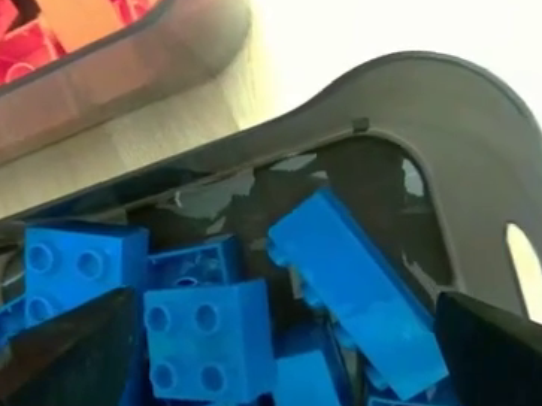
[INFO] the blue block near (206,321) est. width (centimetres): 4
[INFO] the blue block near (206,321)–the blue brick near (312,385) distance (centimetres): 4
